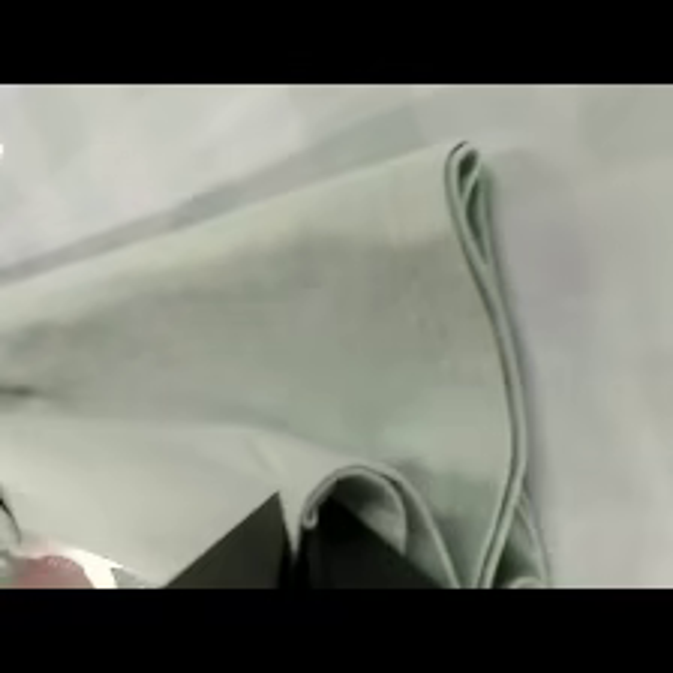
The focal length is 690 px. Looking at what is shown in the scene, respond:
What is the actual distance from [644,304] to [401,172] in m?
0.07

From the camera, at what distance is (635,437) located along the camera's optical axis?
0.17m

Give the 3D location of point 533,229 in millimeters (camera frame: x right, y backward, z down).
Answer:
(58, -167, -35)

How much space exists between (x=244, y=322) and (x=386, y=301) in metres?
0.06

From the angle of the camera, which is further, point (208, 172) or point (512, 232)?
point (208, 172)

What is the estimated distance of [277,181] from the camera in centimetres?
22.0

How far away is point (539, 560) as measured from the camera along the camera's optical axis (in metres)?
0.20

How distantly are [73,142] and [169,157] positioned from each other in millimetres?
66

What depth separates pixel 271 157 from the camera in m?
0.22

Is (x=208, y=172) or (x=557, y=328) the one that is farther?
(x=208, y=172)

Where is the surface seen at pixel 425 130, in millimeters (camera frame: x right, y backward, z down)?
(34, -178, -63)

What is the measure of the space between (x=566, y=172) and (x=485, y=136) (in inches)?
0.87

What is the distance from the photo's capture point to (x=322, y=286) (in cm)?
21.1

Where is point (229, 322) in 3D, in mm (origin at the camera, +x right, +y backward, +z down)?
(-22, -239, -18)

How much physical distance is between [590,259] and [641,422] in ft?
0.13

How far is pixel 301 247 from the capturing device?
21.0cm

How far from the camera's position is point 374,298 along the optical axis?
202 millimetres

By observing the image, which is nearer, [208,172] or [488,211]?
[488,211]

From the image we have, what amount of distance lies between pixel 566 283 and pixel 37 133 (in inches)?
9.80

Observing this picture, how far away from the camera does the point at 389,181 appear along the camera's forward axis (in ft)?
0.62

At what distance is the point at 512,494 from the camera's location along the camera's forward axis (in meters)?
0.19
